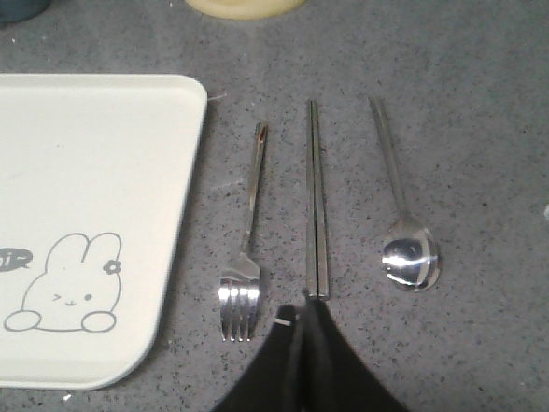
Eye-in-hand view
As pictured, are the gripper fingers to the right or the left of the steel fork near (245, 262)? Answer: right
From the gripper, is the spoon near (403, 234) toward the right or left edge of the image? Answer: right
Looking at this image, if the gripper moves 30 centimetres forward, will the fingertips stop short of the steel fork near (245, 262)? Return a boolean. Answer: false
